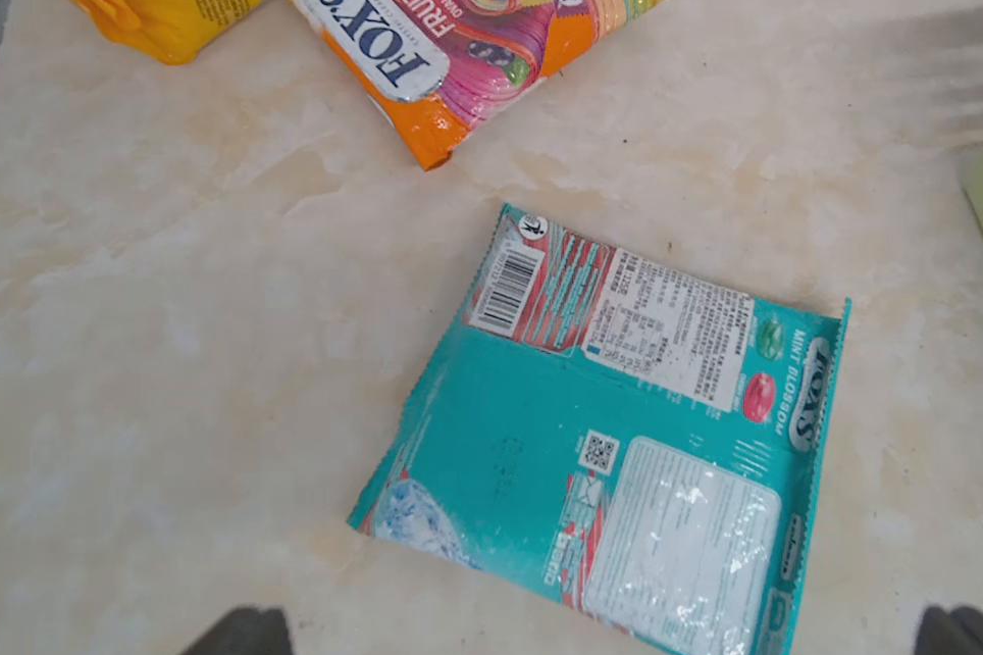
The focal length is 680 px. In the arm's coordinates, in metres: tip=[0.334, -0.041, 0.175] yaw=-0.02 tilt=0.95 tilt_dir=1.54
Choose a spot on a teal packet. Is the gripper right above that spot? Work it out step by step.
Teal packet: at (598, 448)
Spot straight below the gripper: (573, 624)
Offset right in the picture ≈ 0.009 m
Offset up in the picture ≈ 0.053 m
Picture right, in the arm's axes = (cos(yaw), sin(yaw)) = (cos(-0.02), sin(-0.02)) = (1.000, -0.020)
Picture up, in the arm's axes = (-sin(yaw), cos(yaw)) = (0.020, 1.000)
Move = offset right × picture right + offset up × picture up = 0.009 × (1.000, -0.020) + 0.053 × (0.020, 1.000) = (0.010, 0.053) m
New position = tip + move = (0.334, -0.041) + (0.010, 0.053) = (0.344, 0.012) m
Length of the move = √(0.010² + 0.053²) = 0.054 m
Lined up (within 0.02 m)? 0.054 ≥ 0.02, so no
